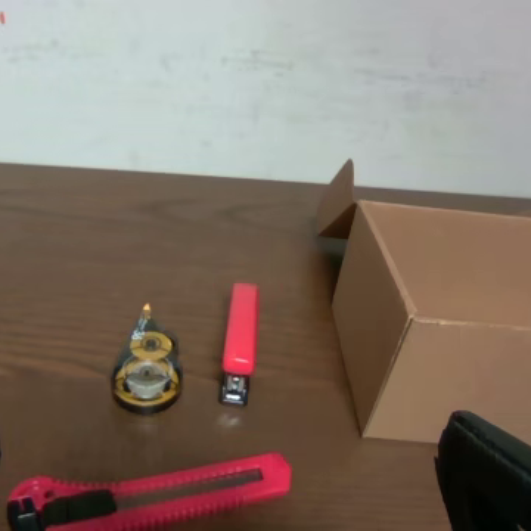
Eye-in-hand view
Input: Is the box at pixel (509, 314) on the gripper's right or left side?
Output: right
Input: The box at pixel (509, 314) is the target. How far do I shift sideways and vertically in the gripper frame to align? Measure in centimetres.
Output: 24.6 to the right, 14.0 down
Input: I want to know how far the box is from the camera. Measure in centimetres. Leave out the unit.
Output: 39.9
